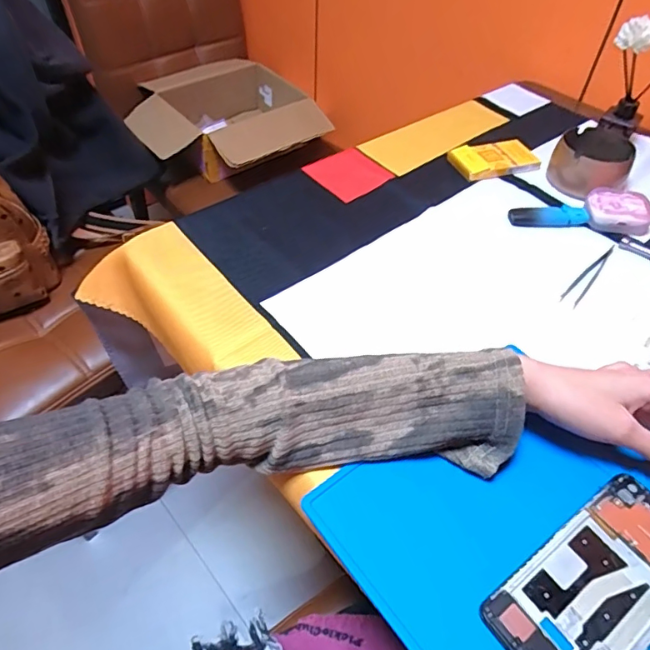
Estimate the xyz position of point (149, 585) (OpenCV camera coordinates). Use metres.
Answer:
(-0.348, 0.516, 0.991)

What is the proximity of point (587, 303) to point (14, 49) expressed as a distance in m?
0.897

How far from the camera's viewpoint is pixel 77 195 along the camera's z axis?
102.2 cm

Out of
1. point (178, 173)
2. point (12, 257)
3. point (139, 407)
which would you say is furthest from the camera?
point (178, 173)

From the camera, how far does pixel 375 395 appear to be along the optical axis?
0.341 m

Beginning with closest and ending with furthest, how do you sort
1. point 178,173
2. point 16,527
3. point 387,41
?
1. point 16,527
2. point 178,173
3. point 387,41

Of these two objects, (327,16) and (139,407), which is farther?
(327,16)

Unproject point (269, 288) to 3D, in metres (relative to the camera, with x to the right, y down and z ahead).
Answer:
(-0.053, -0.035, 0.476)

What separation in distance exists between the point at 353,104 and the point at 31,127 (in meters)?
0.835

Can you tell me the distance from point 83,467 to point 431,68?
1.345 m

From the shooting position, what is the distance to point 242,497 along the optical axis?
109.8 centimetres

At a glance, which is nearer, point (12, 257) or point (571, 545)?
point (571, 545)

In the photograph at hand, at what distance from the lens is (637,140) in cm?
67.8

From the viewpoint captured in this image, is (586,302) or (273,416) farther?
(586,302)

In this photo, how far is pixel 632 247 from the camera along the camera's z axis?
0.522m

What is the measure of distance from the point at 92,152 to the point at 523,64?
43.84 inches

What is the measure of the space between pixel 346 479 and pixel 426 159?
45.0cm

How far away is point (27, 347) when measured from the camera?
831 mm

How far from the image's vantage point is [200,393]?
13.19 inches

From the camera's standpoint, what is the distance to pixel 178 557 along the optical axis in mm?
1026

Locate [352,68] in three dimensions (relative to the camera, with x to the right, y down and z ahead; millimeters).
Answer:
(72, -661, 1291)

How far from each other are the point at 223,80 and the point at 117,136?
360 millimetres

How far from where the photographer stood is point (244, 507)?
108.8 cm
